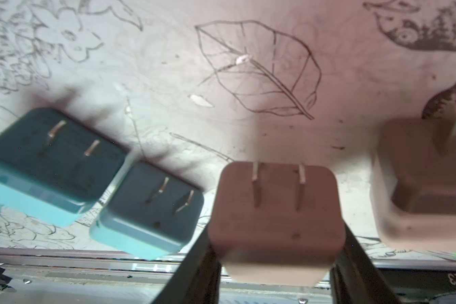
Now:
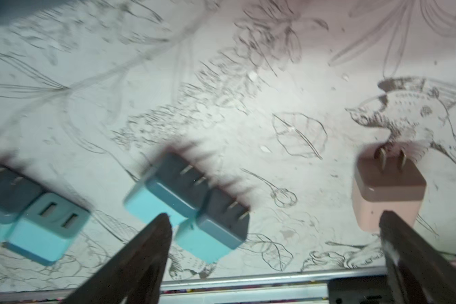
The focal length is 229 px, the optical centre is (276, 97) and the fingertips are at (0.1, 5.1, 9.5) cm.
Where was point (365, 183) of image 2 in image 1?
[397, 170]
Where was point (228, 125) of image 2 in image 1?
[114, 54]
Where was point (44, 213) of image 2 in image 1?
out of view
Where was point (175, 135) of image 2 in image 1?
[34, 77]
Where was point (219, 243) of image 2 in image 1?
[147, 244]
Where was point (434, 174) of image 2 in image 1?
out of view
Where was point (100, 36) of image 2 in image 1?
out of view
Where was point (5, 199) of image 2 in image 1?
out of view
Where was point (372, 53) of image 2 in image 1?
out of view
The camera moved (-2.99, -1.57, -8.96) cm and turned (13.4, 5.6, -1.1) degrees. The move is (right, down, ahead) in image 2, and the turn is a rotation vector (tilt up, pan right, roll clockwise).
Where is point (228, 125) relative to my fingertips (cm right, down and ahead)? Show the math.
Match in image 1: (114, 54)
Lens distortion: small
Corrected for the turn = (114, 54) rotated by (-13.4, -5.6, 1.1) degrees = (82, 103)
Parallax in x = 82 - 228 = -146 px
Pixels from centre = 82 - 276 = -194 px
Depth = (focal length × move right - pixels from centre × move ahead) / parallax = (229 × (-2.99) - (-194) × (-8.96)) / (-146) = (-684.71 - 1738.24) / (-146) = -2422.95 / (-146) = 16.6 cm
Right of the camera = (x - centre x) × depth / focal length = (228 - 276) × 16.6 / 229 = -3.5 cm
Down from the camera = (y - centre y) × depth / focal length = (125 - 97) × 16.6 / 229 = 2.0 cm
Offset = (right, down, depth) - fingertips = (-3.5, 2.0, 16.6) - (0.1, 5.1, 9.5) = (-3.6, -3.1, 7.1) cm
Would closing now pinch that exact spot? no
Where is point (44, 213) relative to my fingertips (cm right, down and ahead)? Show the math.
Match in image 1: out of view, so can't triangulate
Depth ≈ 18.3 cm
Right of the camera ≈ -18.6 cm
Down from the camera ≈ 8.7 cm
Offset = (right, down, depth) - fingertips = (-18.6, 8.7, 18.3) - (0.1, 5.1, 9.5) = (-18.7, 3.6, 8.8) cm
Would closing now pinch that exact spot? no
